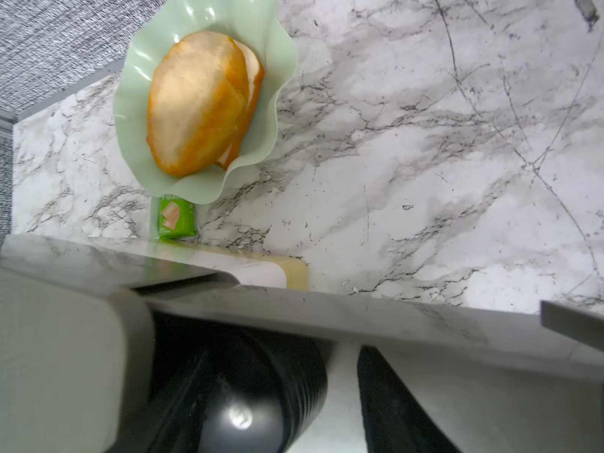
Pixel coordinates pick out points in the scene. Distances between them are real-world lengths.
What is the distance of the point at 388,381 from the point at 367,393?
0.011 m

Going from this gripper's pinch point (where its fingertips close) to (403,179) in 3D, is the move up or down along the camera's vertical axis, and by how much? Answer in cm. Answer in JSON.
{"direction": "up", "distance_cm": 9.2}

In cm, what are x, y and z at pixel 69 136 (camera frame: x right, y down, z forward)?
(-40.7, -14.6, 40.2)

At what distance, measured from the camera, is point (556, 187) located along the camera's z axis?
0.763 ft

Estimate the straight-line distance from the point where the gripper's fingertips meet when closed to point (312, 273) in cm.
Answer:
18.0

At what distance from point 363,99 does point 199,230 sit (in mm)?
241

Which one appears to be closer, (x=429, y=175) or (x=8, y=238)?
(x=429, y=175)

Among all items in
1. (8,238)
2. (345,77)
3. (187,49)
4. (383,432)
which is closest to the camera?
(383,432)

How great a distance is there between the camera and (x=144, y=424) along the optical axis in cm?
6.2

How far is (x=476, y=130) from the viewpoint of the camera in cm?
25.0

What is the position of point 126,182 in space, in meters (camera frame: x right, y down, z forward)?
(-0.266, -0.063, 0.358)

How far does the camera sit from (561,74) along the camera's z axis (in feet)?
0.782

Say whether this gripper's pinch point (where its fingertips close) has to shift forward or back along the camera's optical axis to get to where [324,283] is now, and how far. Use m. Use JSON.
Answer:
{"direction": "forward", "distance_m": 0.175}

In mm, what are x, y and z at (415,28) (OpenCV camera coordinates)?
(117, -193, 272)

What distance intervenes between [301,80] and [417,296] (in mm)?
252

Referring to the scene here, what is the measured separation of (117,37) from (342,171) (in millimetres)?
376

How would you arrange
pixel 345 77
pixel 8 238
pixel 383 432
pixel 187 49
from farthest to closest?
pixel 8 238 > pixel 345 77 > pixel 187 49 > pixel 383 432

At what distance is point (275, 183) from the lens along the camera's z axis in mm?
295

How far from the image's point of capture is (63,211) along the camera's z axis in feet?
1.276

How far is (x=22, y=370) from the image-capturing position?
0.292ft

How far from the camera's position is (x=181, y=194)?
0.258 metres

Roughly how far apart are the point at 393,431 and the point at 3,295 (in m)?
0.152

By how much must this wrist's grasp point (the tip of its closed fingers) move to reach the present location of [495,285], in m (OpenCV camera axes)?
(0.174, -0.001, 0.140)

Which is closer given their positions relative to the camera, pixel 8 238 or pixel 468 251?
pixel 468 251

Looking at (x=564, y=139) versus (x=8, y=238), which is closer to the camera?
(x=564, y=139)

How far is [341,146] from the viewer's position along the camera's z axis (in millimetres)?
280

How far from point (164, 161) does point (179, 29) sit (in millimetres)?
145
